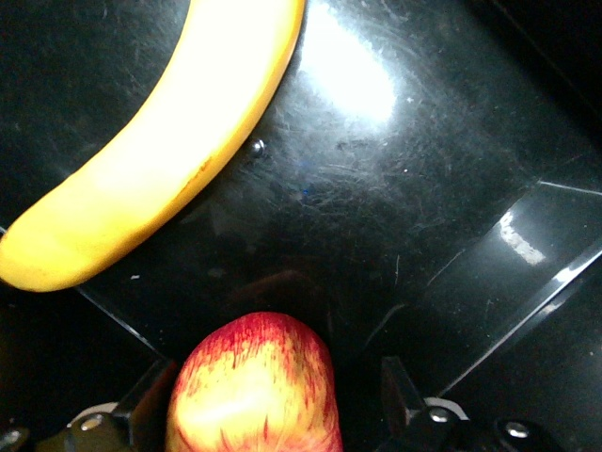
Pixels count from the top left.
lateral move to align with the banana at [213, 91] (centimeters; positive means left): 2
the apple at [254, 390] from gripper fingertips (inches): 2
